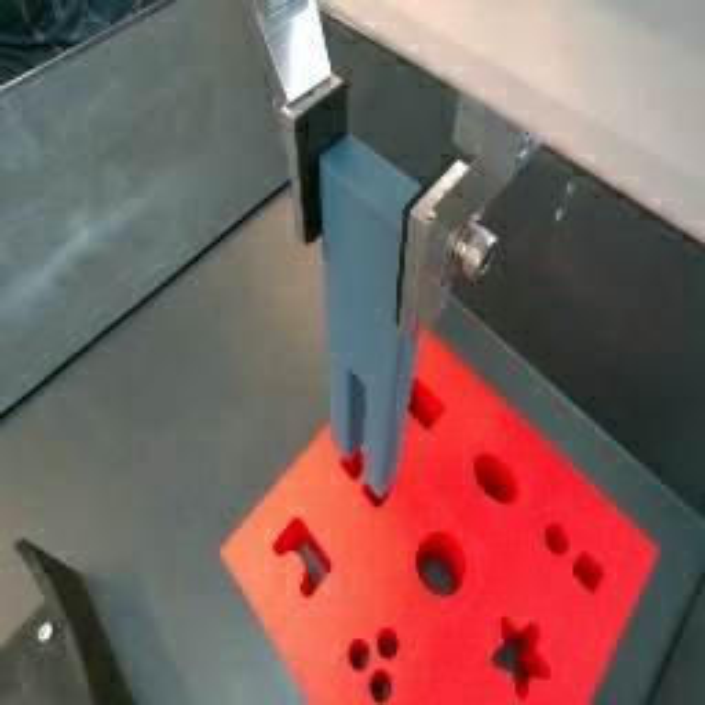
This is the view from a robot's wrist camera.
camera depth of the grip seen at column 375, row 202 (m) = 0.127
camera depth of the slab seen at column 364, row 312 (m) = 0.157
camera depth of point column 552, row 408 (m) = 0.418
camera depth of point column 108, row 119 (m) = 0.486
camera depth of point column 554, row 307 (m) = 0.397
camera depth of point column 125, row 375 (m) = 0.459
